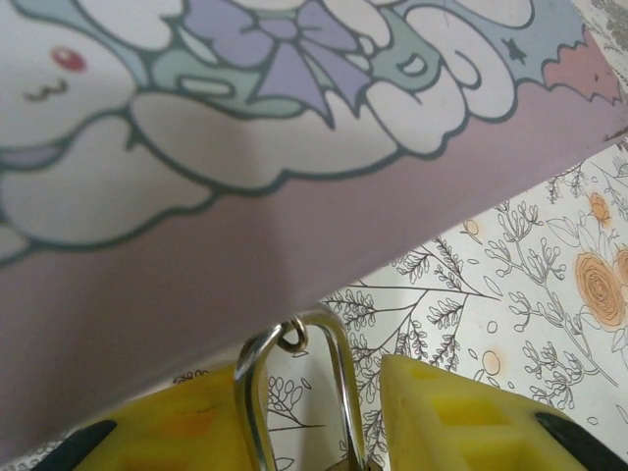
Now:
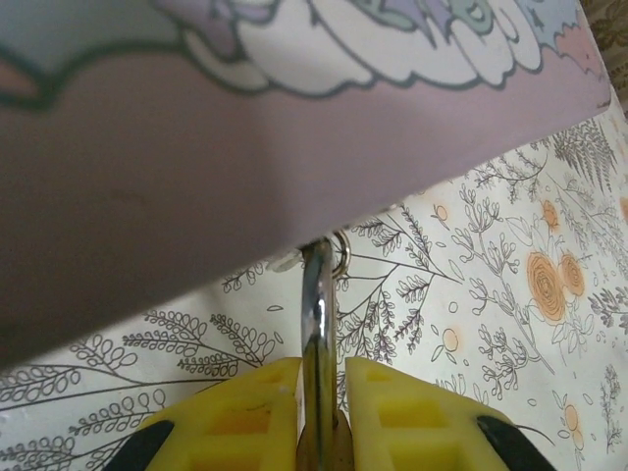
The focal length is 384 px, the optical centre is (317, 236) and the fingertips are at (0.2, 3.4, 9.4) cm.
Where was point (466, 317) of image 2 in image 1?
[508, 336]
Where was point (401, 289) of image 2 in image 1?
[433, 316]
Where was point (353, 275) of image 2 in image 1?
[380, 308]
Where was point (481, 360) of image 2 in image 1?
[528, 380]
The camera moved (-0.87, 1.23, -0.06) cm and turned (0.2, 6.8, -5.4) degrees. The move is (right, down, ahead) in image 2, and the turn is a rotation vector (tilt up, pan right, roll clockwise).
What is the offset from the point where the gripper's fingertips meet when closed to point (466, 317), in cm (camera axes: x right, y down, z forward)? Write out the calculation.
In image 1: (508, 336)
Lens distortion: small
With the camera's turn undone = (508, 336) rotated by (-0.2, -6.8, 5.4) degrees = (445, 347)
Disparity in y = 347 − 317 = 30 px
Pixels from centre = 347 − 236 = 111 px
Depth = (focal length × move down − pixels from centre × move ahead) ÷ disparity = (384 × 1.23 − 111 × (-0.06)) ÷ 30 = (472.32 − (-6.66)) ÷ 30 = 478.98 ÷ 30 = 16.0 cm
Right of the camera = (x − centre x) × depth ÷ focal length = (466 − 317) × 16.0 ÷ 384 = 6.2 cm
Down from the camera = (y − centre y) × depth ÷ focal length = (317 − 236) × 16.0 ÷ 384 = 3.4 cm
Offset = (right, down, depth) − fingertips = (6.2, 3.4, 16.0) − (0.2, 3.4, 9.4) = (6.0, 0.0, 6.6) cm
Would closing now pinch that exact spot? no
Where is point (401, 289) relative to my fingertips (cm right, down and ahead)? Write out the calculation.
In image 1: (433, 316)
Lens distortion: small
With the camera's turn undone = (433, 316) rotated by (-0.2, -6.8, 5.4) degrees = (377, 323)
Disparity in y = 323 − 289 = 34 px
Pixels from centre = 323 − 236 = 87 px
Depth = (focal length × move down − pixels from centre × move ahead) ÷ disparity = (384 × 1.23 − 87 × (-0.06)) ÷ 34 = (472.32 − (-5.22)) ÷ 34 = 477.54 ÷ 34 = 14.0 cm
Right of the camera = (x − centre x) × depth ÷ focal length = (401 − 317) × 14.0 ÷ 384 = 3.1 cm
Down from the camera = (y − centre y) × depth ÷ focal length = (289 − 236) × 14.0 ÷ 384 = 1.9 cm
Offset = (right, down, depth) − fingertips = (3.1, 1.9, 14.0) − (0.2, 3.4, 9.4) = (2.9, -1.5, 4.6) cm
Would closing now pinch that exact spot? no
